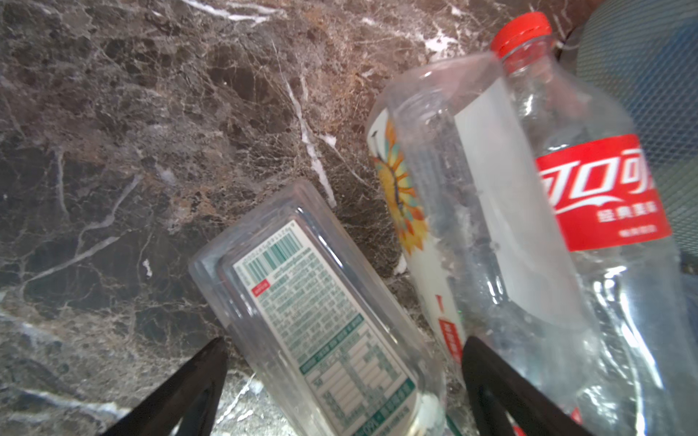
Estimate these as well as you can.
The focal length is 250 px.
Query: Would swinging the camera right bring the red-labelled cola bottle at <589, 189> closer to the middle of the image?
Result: Yes
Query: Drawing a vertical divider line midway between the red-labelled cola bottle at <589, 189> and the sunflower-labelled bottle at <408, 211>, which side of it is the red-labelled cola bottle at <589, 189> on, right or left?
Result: Right
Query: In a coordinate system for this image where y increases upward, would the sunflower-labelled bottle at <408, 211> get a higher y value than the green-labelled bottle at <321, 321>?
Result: Yes
